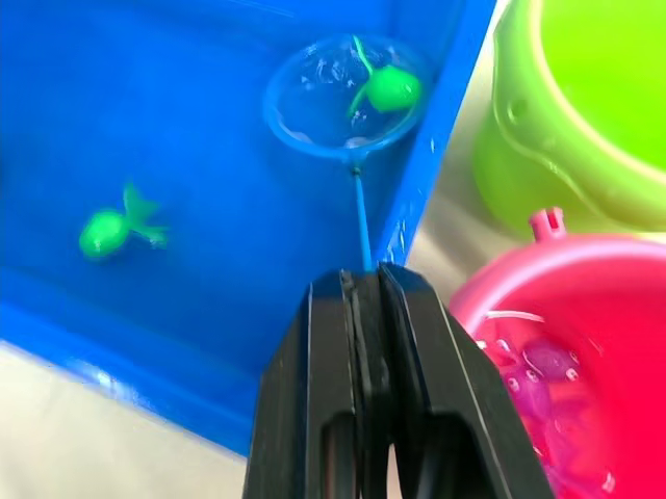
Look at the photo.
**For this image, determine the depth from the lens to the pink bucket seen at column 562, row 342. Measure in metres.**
0.165

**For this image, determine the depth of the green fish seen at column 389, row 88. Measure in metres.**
0.175

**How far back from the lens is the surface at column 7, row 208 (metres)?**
0.193

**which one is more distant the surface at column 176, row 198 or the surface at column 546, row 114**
surface at column 176, row 198

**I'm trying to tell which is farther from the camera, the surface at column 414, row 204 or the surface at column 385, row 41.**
surface at column 385, row 41

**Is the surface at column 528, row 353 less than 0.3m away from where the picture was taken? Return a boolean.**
True

